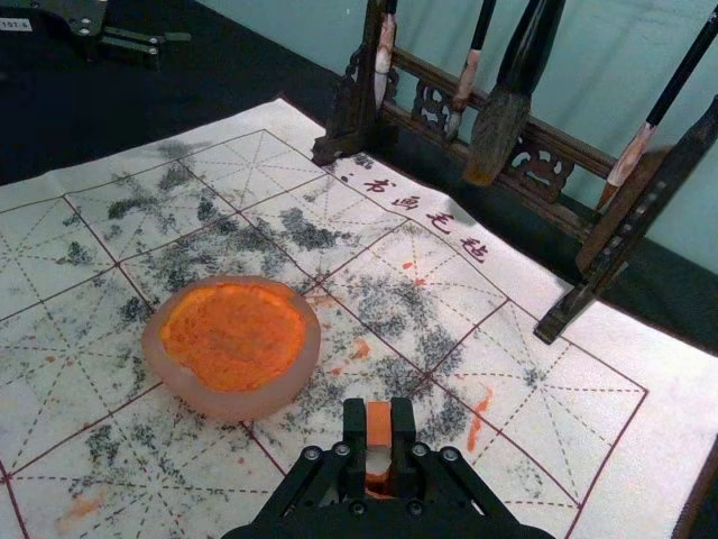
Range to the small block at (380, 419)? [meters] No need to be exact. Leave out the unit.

0.15

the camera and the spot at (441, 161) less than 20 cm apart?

no

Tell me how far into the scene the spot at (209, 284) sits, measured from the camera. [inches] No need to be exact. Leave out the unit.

11

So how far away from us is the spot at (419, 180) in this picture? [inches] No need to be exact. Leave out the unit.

16

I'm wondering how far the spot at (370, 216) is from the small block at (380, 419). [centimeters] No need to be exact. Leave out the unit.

24

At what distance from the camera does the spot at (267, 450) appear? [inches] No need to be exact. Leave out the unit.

9

